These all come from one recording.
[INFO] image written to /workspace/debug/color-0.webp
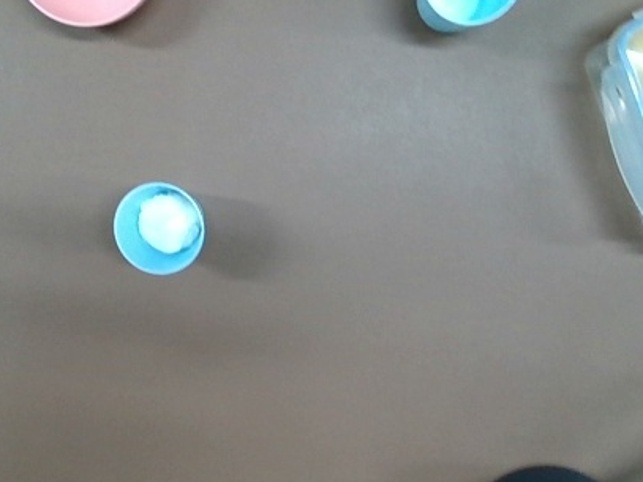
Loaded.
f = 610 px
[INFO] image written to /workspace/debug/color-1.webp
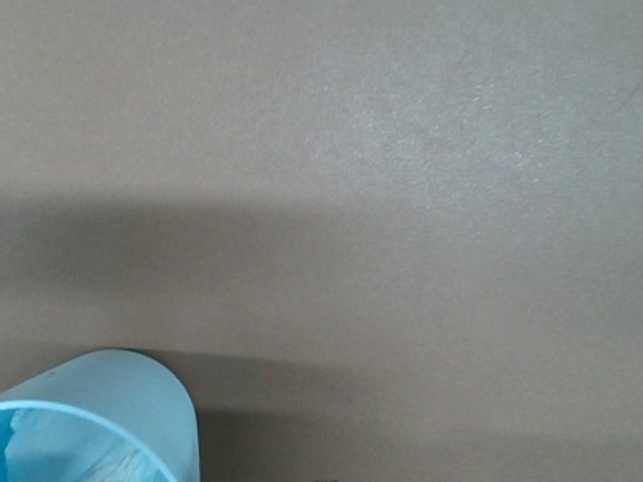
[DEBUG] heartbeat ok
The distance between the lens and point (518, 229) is 8.1 in.
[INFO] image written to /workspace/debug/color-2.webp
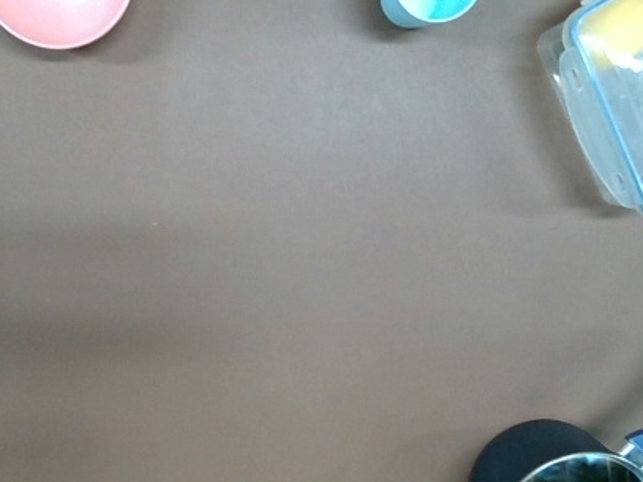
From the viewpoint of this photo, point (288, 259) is 24.0 in away.
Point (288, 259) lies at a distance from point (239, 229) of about 2.2 in.
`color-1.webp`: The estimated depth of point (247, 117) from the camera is 7.9 in.
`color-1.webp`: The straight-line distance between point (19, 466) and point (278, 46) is 6.2 in.
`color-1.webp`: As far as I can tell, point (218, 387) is 8.2 in from the camera.
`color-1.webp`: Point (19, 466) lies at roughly 7.2 in from the camera.
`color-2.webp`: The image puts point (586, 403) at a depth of 26.8 in.
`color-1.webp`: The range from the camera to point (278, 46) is 7.8 in.
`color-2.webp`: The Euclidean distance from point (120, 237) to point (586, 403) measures 20.7 in.
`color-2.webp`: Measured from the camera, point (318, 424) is 25.3 in away.
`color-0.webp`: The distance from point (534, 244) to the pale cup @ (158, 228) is 13.8 in.
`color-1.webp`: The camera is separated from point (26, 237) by 7.9 in.
